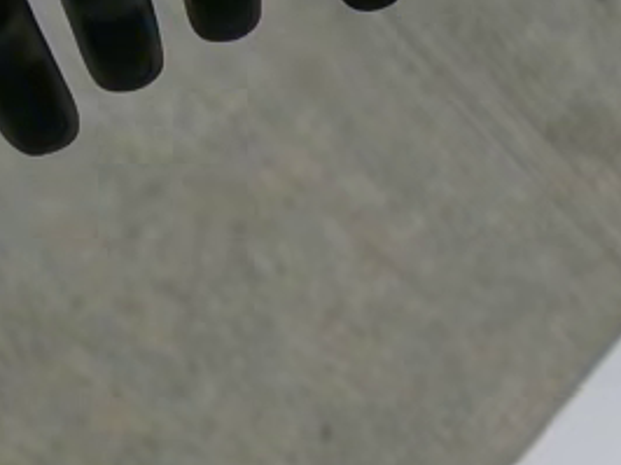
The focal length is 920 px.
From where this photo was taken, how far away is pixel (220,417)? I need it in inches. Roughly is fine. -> around 20 in
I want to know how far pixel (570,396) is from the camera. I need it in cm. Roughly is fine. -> around 54 cm
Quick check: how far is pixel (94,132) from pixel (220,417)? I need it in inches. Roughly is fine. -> around 7 in
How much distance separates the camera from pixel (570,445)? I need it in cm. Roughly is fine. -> around 49 cm
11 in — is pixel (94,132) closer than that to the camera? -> no
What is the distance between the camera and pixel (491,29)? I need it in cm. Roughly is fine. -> around 55 cm
